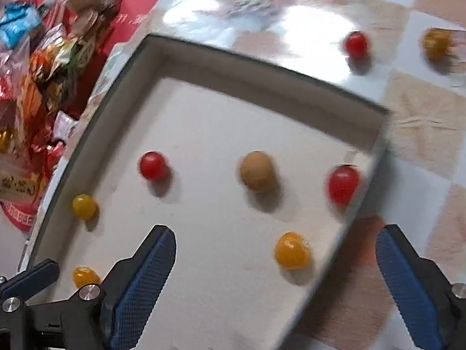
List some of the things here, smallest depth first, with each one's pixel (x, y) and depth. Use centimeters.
red cherry tomato: [342, 182], 16.9 cm
brown round fruit: [257, 171], 17.9 cm
brown round fruit: [436, 43], 18.3 cm
yellow cherry tomato: [81, 276], 19.0 cm
red cherry tomato: [356, 44], 20.0 cm
red cherry tomato: [153, 166], 20.2 cm
yellow cherry tomato: [84, 207], 21.1 cm

